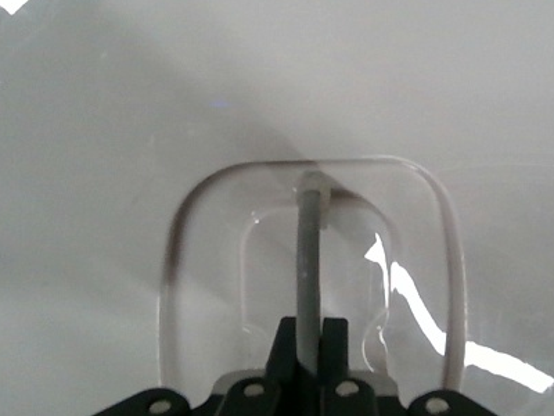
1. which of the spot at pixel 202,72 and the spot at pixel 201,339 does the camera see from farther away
the spot at pixel 201,339
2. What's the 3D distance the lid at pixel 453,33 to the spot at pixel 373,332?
roughly 0.099 meters
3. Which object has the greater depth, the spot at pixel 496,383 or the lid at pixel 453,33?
the spot at pixel 496,383
